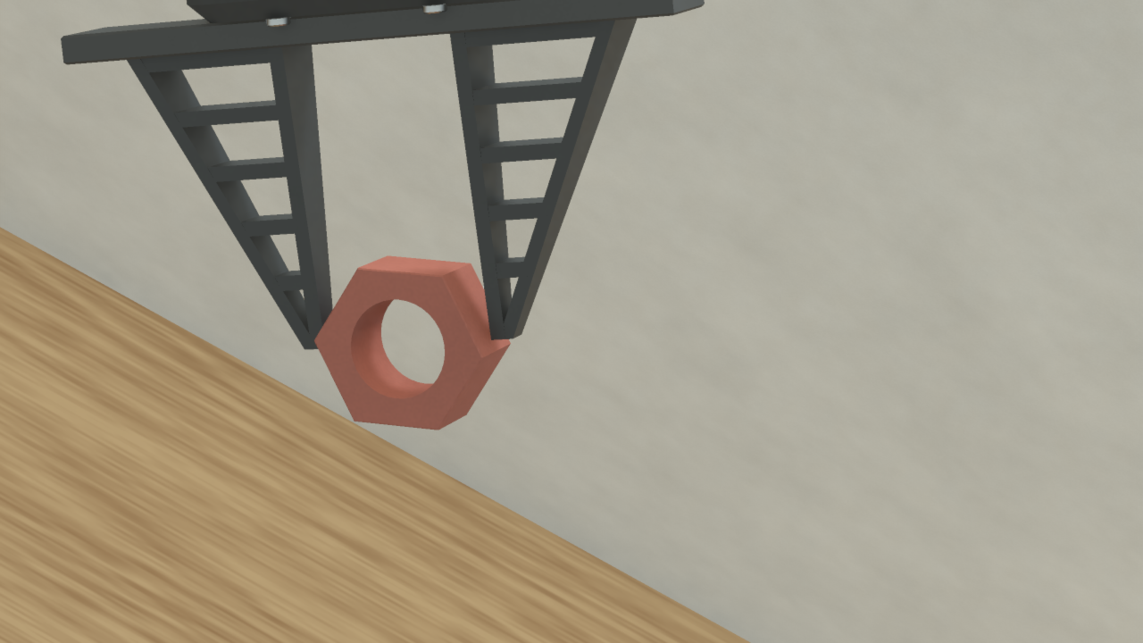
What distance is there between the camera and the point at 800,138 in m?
1.430

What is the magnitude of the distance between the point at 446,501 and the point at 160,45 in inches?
46.68

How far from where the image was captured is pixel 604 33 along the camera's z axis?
2.440 ft

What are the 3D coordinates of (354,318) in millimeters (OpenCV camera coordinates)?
(-44, -1, 770)

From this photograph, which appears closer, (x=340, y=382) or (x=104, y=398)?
(x=340, y=382)

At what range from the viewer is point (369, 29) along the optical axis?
756 millimetres

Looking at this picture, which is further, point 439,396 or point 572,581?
point 572,581

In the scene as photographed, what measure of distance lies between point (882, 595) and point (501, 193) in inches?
40.44

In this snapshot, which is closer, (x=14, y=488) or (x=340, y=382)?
(x=340, y=382)

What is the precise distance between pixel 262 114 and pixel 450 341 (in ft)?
0.199

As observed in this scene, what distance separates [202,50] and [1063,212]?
2.135 ft

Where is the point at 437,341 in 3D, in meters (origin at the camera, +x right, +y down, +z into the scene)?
(-0.064, 0.010, 1.805)

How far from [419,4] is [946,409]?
837 mm

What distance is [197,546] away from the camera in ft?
6.344

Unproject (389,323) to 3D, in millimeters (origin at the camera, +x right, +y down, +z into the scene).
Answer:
(-88, 1, 1819)

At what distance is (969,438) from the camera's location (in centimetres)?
157.4

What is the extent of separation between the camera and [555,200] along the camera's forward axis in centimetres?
75.6

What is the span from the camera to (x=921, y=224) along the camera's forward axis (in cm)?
143.5

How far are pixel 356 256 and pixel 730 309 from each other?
0.244 meters

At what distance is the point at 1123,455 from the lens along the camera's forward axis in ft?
4.951

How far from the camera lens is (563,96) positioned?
2.460 ft
